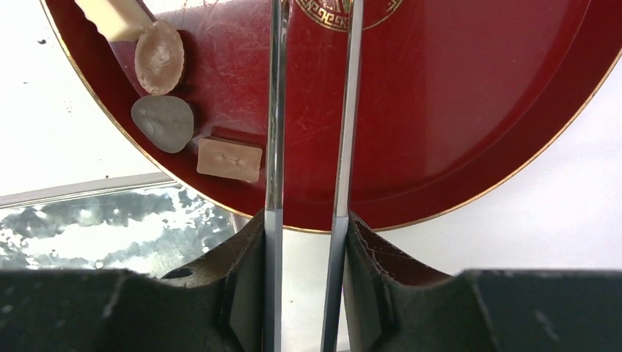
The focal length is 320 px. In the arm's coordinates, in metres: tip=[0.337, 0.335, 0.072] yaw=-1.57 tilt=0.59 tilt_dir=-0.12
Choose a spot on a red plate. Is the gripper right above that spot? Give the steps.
Red plate: at (486, 69)
Going straight down, the gripper lands at: (299, 176)
Offset right in the picture: about 0.113 m
Offset up in the picture: about 0.066 m
Picture right, in the arm's axes = (cos(yaw), sin(yaw)) = (cos(-1.57), sin(-1.57)) = (0.001, -1.000)
Picture up, in the arm's axes = (-sin(yaw), cos(yaw)) = (1.000, 0.001)
Move = offset right * picture right + offset up * picture up = 0.113 * (0.001, -1.000) + 0.066 * (1.000, 0.001) = (0.066, -0.113) m
New position = tip + move = (0.337, 0.335) + (0.066, -0.113) = (0.403, 0.222) m
Distance to move = sqrt(0.066^2 + (-0.113)^2) = 0.131 m
Lined up (within 0.02 m)? 0.131 >= 0.02, so no
